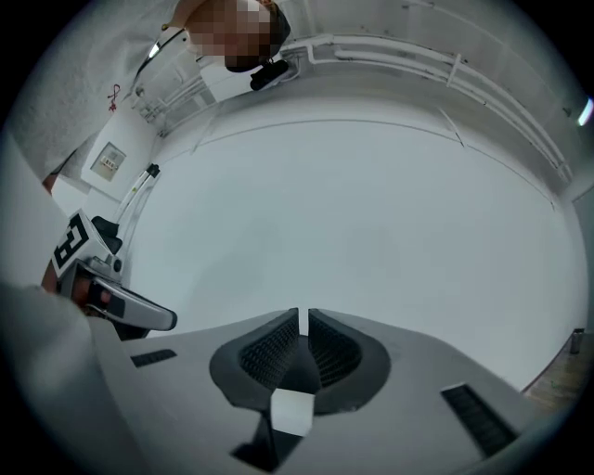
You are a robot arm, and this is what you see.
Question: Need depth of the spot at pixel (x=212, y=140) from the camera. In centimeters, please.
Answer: 103

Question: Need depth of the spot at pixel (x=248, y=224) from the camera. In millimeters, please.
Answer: 663

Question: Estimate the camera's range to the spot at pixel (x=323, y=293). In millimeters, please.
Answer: 503

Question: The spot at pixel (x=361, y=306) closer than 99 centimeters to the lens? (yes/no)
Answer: Yes.

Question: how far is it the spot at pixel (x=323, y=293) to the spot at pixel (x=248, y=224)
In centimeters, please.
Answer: 47

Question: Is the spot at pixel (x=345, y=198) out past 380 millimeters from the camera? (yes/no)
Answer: Yes.

